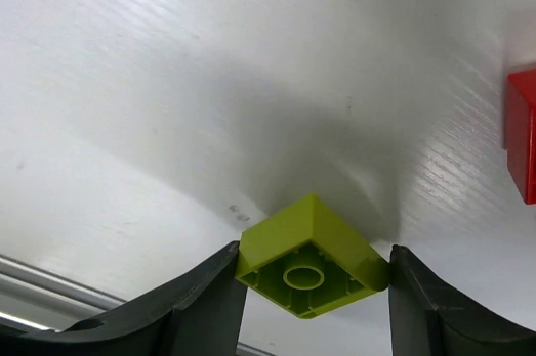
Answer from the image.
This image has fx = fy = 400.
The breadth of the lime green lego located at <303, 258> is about 4.1 cm.
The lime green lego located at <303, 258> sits 13.0 cm from the camera.
